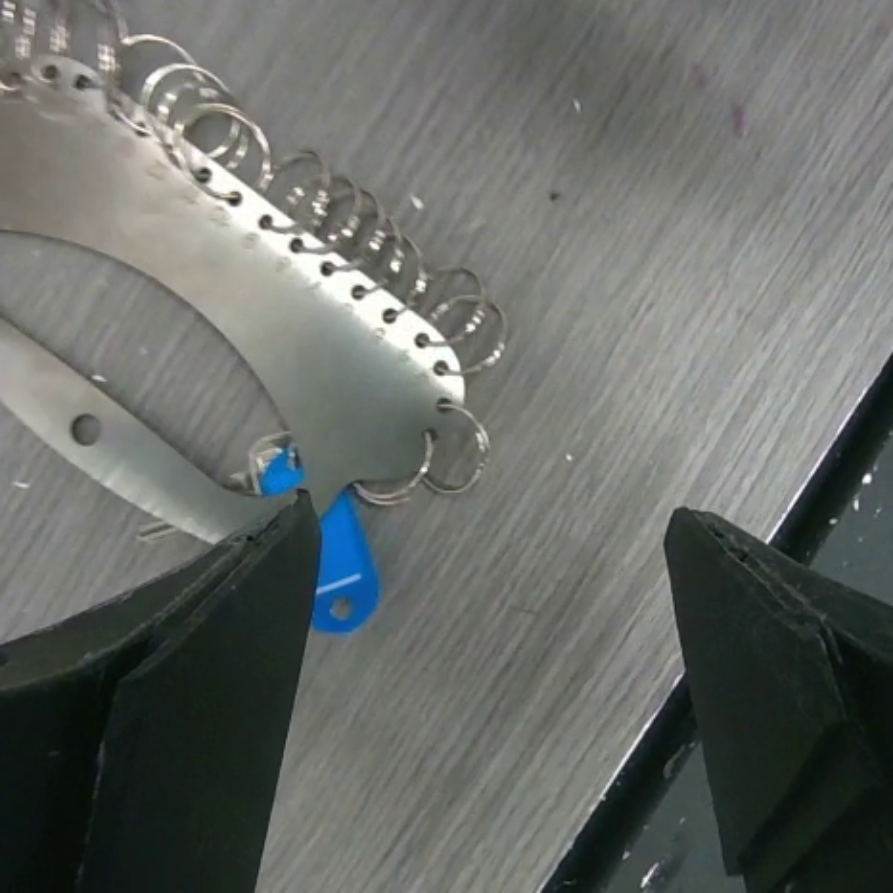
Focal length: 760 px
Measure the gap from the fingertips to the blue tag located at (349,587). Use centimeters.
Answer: 5.7 cm
